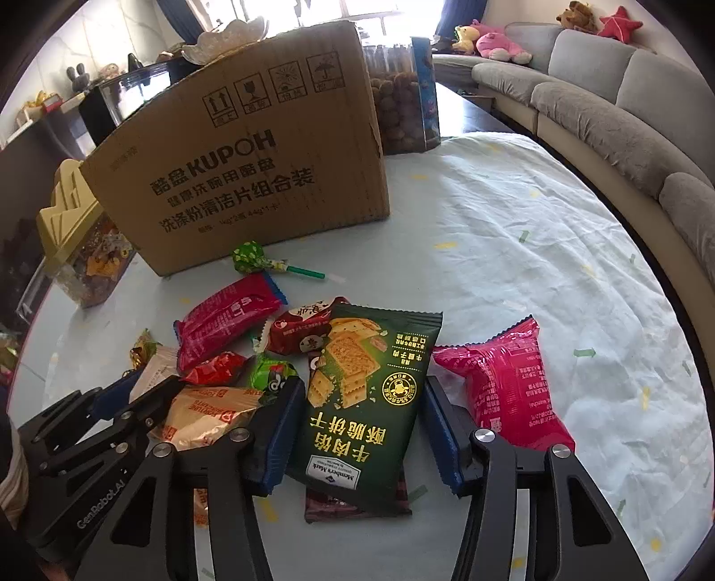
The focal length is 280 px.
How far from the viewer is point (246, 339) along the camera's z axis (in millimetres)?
157

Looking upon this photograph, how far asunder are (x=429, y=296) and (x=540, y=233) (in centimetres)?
10.7

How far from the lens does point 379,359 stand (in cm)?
11.1

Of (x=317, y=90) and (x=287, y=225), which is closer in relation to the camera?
(x=317, y=90)

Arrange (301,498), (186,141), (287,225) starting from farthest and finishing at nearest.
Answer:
(287,225)
(186,141)
(301,498)

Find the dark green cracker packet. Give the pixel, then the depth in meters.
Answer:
(367, 393), 0.104 meters

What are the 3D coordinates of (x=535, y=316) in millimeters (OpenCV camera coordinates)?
(98, 5, 134)

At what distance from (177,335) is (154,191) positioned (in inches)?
4.29

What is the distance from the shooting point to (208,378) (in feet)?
0.418

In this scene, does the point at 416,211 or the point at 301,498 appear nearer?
the point at 301,498

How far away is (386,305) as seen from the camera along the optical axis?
15.7 centimetres

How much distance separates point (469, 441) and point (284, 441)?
61 mm

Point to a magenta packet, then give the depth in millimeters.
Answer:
[501, 385], 91 millimeters

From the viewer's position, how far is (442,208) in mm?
202

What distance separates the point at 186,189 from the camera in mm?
154

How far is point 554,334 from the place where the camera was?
124 millimetres

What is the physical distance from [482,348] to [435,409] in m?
0.036

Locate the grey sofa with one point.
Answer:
[626, 116]

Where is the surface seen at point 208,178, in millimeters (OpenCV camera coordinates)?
(-105, -88, 152)

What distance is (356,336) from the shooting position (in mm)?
119
